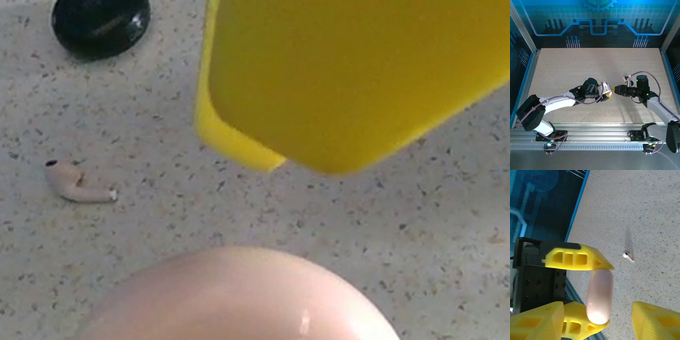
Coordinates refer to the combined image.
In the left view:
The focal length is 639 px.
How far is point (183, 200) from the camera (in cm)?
27.0
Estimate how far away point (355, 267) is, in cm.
24.4
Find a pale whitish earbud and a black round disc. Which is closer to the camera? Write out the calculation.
Pale whitish earbud: pixel (74, 187), depth ~ 27.4 cm
Black round disc: pixel (100, 13), depth ~ 30.7 cm
Compare the depths: 27.4 < 30.7
Answer: pale whitish earbud
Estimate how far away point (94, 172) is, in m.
0.283
